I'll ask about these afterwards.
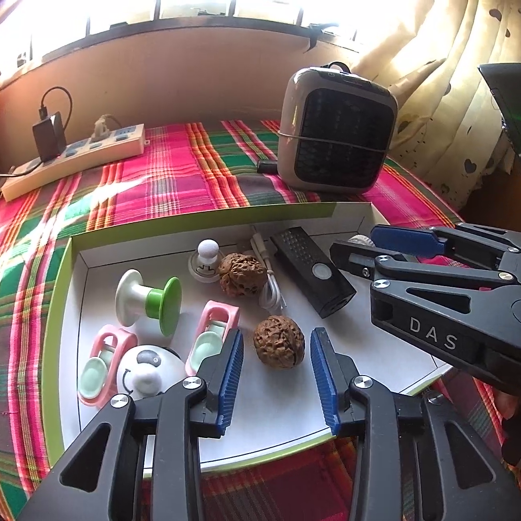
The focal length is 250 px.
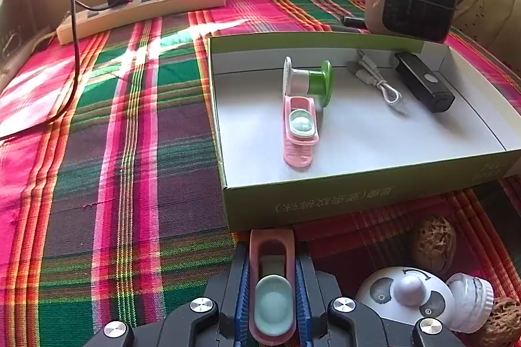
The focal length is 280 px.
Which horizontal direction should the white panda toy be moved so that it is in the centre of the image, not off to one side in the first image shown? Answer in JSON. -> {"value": "right"}
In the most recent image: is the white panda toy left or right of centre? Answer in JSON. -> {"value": "right"}
